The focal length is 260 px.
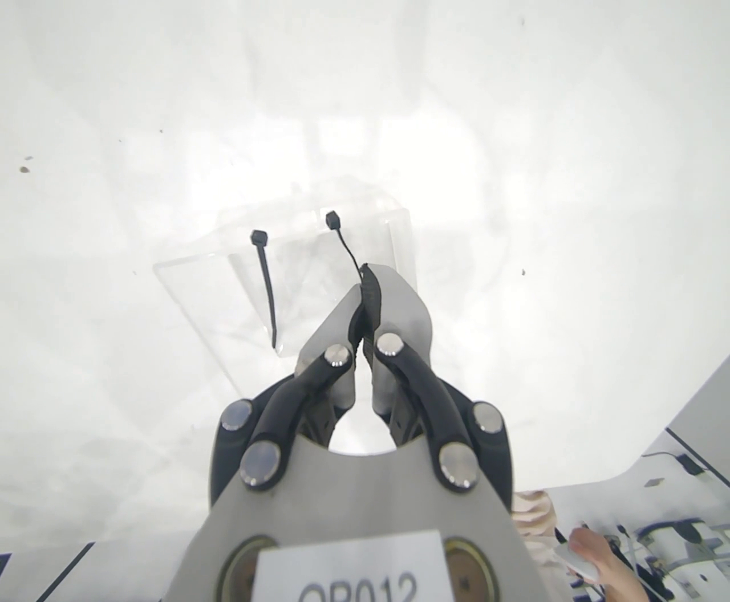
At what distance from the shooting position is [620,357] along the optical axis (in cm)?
19.1

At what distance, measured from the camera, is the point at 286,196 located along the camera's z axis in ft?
0.384

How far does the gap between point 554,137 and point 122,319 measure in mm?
239

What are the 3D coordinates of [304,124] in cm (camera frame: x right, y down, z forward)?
(-3.1, -6.5, 10.4)

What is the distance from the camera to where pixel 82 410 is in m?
0.174

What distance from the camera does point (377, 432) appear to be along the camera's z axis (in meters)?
0.217

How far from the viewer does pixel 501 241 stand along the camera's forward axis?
137mm

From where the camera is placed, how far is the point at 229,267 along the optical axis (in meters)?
0.132

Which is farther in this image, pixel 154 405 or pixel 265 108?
pixel 154 405

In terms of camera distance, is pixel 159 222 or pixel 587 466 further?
pixel 587 466

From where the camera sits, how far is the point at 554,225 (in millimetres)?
135

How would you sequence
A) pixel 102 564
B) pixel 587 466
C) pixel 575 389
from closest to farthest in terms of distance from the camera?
pixel 575 389 < pixel 587 466 < pixel 102 564

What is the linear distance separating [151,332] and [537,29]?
0.234 metres

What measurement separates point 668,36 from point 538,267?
10.3cm

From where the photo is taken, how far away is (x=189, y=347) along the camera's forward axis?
15.7 cm

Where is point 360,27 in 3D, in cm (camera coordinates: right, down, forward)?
(-0.7, -9.2, 9.1)

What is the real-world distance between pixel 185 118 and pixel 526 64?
0.135 meters

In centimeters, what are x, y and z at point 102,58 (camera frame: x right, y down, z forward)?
(-9.7, -7.9, 8.7)

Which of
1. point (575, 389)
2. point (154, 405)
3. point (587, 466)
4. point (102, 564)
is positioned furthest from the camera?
point (102, 564)

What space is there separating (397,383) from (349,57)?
11.7cm

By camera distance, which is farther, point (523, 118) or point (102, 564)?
point (102, 564)

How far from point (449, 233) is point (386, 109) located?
0.063 metres

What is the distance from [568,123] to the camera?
0.367 ft
